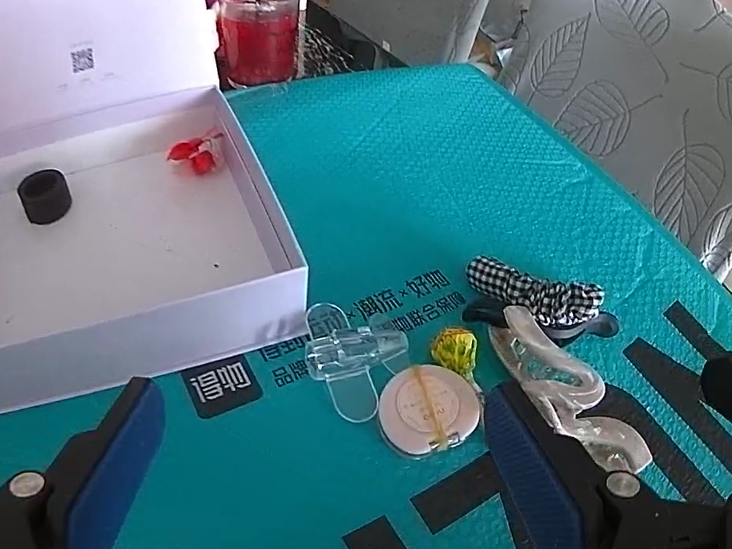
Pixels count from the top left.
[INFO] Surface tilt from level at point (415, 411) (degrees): 6
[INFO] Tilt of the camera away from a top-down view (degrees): 41
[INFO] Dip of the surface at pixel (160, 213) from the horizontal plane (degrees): 1
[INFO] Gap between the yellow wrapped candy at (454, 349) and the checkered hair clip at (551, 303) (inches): 1.5
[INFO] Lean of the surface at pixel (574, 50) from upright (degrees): 23
